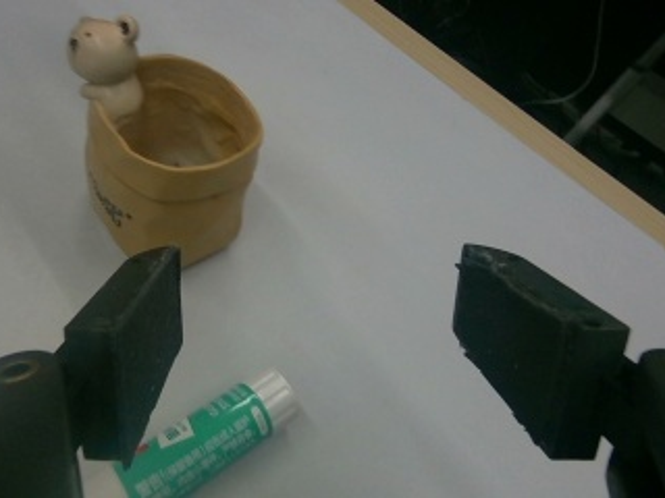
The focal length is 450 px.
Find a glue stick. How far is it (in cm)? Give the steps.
Location: (202, 436)
Endpoints: (191, 414), (225, 468)
Apparent span = sqrt((225 - 191)^2 + (468 - 414)^2) = 64 px
Real span: about 2.3 cm
Depth = focal length * real span / apparent span = 450 * 2.3 / 64 = 16.2 cm
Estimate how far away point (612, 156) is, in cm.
170.1
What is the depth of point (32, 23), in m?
0.332
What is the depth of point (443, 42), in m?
1.788
